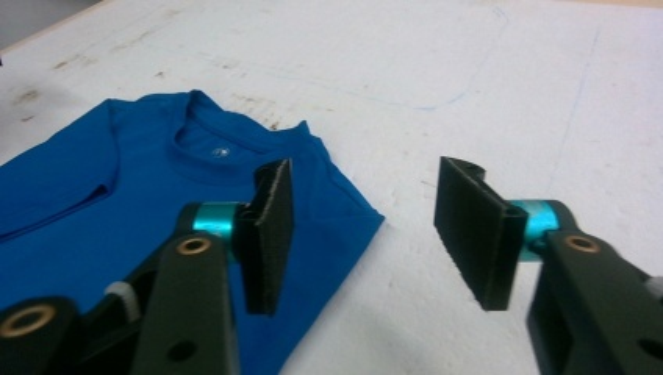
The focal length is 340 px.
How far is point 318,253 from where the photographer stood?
178mm

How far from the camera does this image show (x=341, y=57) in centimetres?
32.0

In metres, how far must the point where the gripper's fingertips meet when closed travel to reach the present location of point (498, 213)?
0.046

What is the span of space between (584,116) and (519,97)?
41 mm

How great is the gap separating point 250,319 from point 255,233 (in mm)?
105

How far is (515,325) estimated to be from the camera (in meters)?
0.149

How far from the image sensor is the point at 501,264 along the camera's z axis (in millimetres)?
78

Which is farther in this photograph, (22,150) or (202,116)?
(22,150)

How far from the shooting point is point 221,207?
0.088 metres

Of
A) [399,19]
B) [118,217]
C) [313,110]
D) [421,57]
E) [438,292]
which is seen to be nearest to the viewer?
[438,292]

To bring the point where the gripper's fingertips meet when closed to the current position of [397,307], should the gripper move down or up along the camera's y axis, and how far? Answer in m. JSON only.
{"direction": "down", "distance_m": 0.051}

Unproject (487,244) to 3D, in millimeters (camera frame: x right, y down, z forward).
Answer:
(37, 14, 80)

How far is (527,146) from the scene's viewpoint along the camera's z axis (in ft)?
0.699

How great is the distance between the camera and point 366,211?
0.188m

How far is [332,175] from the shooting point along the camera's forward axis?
0.693 feet

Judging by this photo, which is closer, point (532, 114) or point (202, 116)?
point (532, 114)

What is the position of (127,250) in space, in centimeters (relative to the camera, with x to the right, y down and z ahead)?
(-12.4, 3.9, 20.6)

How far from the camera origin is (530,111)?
0.232m

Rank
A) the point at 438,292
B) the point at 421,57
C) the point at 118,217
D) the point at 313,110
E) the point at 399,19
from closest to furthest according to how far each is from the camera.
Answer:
the point at 438,292 < the point at 118,217 < the point at 313,110 < the point at 421,57 < the point at 399,19

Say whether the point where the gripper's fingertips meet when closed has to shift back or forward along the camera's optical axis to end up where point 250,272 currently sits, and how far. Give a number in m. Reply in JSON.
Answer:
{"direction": "back", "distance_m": 0.031}

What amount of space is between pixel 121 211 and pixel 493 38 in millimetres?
329

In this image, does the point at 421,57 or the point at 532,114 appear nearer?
the point at 532,114

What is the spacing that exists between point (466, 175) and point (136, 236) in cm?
20.2

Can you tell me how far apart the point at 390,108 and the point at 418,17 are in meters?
0.150

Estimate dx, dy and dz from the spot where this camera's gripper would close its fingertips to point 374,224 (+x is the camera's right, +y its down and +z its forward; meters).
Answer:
(0.014, 0.013, 0.068)

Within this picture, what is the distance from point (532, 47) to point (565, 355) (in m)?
0.294

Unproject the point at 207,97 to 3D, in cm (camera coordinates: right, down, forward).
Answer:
(-10.7, -7.7, 29.3)
